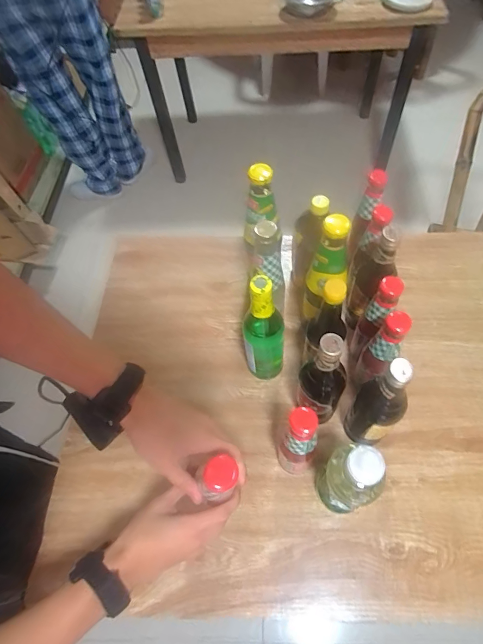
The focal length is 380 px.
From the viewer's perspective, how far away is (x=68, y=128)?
160.6 cm

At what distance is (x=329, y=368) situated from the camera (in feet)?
1.574

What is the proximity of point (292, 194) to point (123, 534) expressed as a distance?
2.069 metres

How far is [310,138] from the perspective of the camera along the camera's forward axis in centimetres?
224.6

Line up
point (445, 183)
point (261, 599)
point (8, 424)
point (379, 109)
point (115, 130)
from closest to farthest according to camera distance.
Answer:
point (261, 599) < point (8, 424) < point (115, 130) < point (445, 183) < point (379, 109)

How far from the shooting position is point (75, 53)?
146.9 cm

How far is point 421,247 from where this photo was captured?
81.2 centimetres

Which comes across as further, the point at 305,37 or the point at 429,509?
the point at 305,37

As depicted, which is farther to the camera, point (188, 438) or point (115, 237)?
point (115, 237)

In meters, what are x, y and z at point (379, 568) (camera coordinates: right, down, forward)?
(0.199, 0.353, 0.529)

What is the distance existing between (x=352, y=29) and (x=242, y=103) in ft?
3.619

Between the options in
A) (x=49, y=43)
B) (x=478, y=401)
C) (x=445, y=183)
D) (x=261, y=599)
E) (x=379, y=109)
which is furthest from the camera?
(x=379, y=109)

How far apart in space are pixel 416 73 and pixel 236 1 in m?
1.271

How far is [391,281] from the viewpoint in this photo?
1.717 feet

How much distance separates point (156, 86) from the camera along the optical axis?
1.570m

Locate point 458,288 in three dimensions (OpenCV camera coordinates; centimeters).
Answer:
(44.1, -6.7, 74.7)

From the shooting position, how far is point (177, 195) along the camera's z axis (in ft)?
7.384

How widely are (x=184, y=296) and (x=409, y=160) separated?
1863 millimetres

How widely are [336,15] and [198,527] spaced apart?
1.643 m

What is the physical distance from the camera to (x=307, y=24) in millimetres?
1388

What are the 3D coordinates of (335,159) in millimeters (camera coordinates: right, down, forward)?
(551, -939, 2197)

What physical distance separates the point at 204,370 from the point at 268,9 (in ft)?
4.523

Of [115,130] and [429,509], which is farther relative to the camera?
[115,130]
